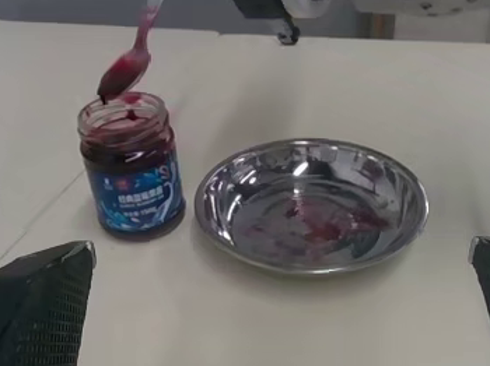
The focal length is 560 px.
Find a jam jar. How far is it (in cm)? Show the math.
Position in the image: (129, 151)
Edges: (116, 100), (152, 238)
Size in the image = sqrt((152 - 116)**2 + (238 - 100)**2) = 143 px
Physical size ~ 8.6 cm
Depth = focal length * physical size / size in the image = 560 * 8.6 / 143 = 33.7 cm
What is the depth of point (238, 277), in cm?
31.5
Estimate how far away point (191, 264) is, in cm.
32.6
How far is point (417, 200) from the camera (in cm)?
32.4
